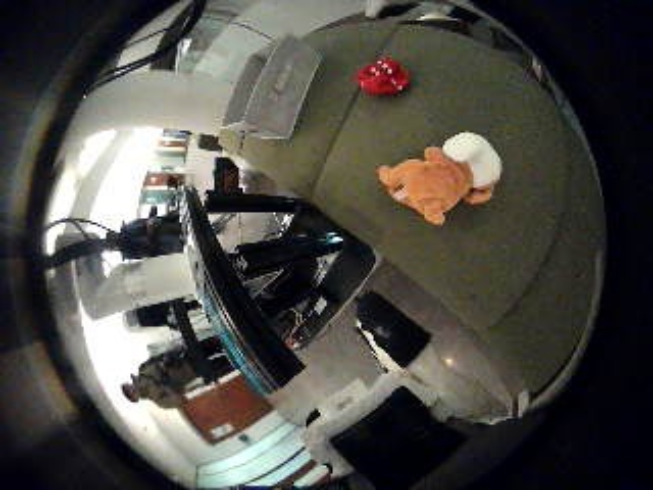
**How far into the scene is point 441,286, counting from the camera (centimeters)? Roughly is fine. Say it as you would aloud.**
twenty-five centimetres

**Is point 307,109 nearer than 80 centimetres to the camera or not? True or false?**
true

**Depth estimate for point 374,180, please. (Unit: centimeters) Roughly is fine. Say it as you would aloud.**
thirty-one centimetres

